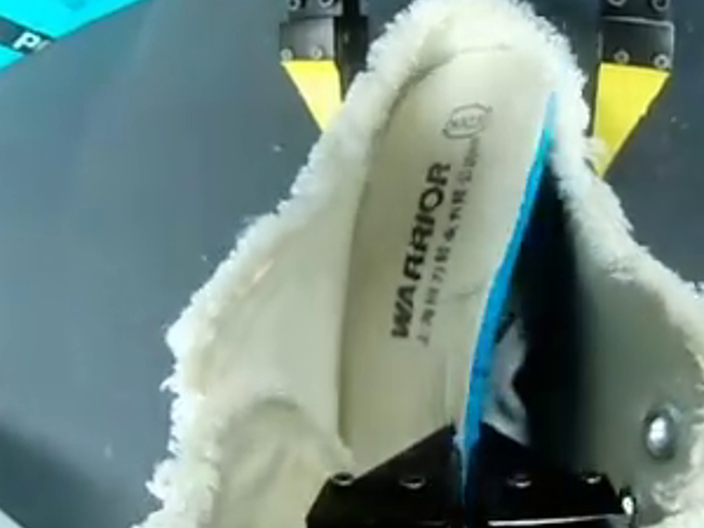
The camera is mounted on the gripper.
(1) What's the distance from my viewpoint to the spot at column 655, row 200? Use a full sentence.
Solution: The range from the camera to the spot at column 655, row 200 is 14.4 centimetres.
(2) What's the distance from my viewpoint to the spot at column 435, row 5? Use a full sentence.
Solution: The range from the camera to the spot at column 435, row 5 is 13.2 centimetres.
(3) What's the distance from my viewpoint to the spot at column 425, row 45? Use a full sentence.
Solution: The range from the camera to the spot at column 425, row 45 is 13.7 centimetres.
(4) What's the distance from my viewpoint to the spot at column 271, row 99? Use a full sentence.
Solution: The range from the camera to the spot at column 271, row 99 is 21.3 centimetres.
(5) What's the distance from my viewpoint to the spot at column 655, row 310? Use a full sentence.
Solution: The range from the camera to the spot at column 655, row 310 is 7.3 centimetres.
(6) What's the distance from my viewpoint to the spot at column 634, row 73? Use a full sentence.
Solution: The range from the camera to the spot at column 634, row 73 is 10.8 centimetres.
